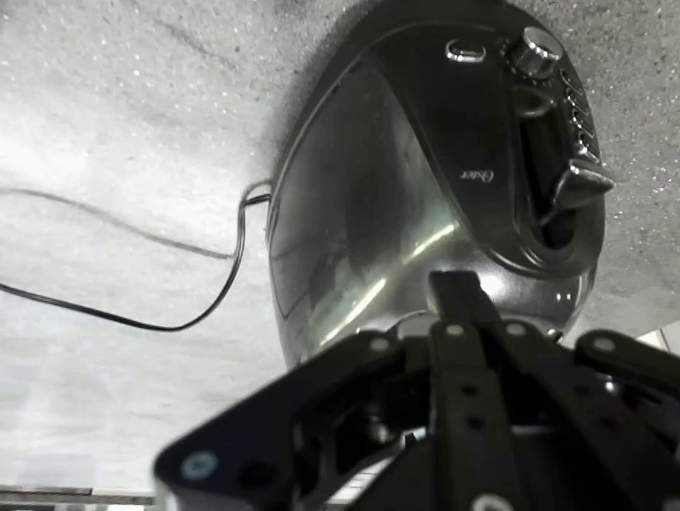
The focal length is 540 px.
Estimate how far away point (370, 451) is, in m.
0.12
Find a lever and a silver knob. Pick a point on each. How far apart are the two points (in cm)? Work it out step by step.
Lever: pixel (581, 185), depth ~ 25.1 cm
Silver knob: pixel (536, 53), depth ~ 26.5 cm
Gap in the image plane ~ 6.9 cm
Depth gap = 26.5 - 25.1 = 1.4 cm
Total distance = sqrt(gap in the image plane**2 + depth gap**2) = sqrt(6.9**2 + 1.4**2) = 7.0 cm
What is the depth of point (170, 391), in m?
0.84
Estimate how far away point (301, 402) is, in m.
0.10
